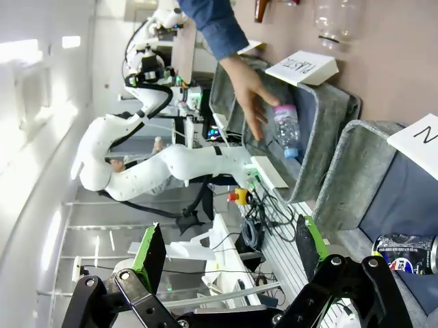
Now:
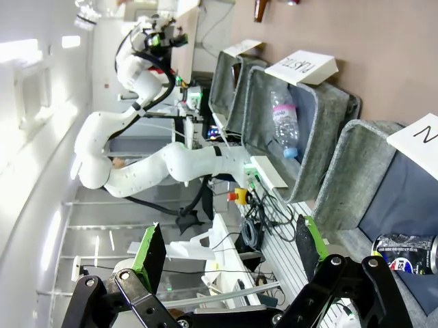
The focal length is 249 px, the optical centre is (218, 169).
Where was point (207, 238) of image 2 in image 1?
[207, 238]
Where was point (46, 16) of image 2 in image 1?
[47, 16]
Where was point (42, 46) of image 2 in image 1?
[42, 47]
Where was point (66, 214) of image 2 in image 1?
[66, 214]
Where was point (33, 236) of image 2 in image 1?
[33, 236]
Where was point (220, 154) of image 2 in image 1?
[220, 154]
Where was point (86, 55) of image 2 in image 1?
[86, 55]
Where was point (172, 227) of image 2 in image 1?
[172, 228]
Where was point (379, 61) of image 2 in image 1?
[379, 61]
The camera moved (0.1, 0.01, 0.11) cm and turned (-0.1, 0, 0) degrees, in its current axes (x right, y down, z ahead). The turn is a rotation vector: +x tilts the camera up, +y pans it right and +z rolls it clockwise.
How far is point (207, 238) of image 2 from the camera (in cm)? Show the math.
Same point in image 1: (207, 238)
Lens distortion: small
Without the rotation = (207, 238) rotated by (0.1, 0, 0) degrees = (207, 238)
Parallax in x = 207 − 207 = 0 px, too small to triangulate
Depth ≈ 134.1 cm
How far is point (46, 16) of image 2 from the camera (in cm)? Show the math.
Same point in image 1: (47, 16)
Lens distortion: too large to triangulate
Depth ≈ 225.7 cm
